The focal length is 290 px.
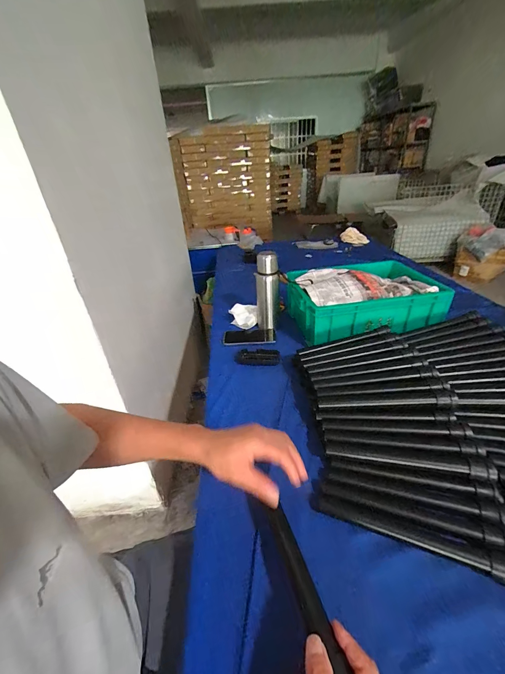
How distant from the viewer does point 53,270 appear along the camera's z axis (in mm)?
631

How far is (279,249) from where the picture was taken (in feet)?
5.186

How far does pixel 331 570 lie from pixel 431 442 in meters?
0.259

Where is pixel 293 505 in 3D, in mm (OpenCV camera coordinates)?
(63, 257, 440)

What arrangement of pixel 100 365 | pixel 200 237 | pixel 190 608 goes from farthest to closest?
pixel 200 237 → pixel 100 365 → pixel 190 608

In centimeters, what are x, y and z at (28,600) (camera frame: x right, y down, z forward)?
(-17.1, 20.1, 22.0)

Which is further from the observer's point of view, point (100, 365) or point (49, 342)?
point (100, 365)

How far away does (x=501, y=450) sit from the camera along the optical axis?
18.52 inches

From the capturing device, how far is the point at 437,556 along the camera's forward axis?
380 mm

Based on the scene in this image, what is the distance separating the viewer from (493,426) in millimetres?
510

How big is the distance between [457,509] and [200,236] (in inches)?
71.76

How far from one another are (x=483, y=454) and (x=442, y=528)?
0.137 m

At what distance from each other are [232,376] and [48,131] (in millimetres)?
554

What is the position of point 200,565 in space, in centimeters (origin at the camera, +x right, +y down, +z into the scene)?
(-7.4, 32.7, 41.2)

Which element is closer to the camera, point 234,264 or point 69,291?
point 69,291

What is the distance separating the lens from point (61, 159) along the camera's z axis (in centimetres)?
38.3

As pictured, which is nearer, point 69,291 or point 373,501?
point 373,501

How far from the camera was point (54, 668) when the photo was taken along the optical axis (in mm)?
227

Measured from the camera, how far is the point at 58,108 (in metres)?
0.281

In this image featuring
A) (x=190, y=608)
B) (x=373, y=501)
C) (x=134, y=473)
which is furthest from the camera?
(x=134, y=473)

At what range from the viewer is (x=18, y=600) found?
21.1 centimetres

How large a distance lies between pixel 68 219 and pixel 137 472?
0.876m

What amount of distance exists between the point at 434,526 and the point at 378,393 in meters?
0.220
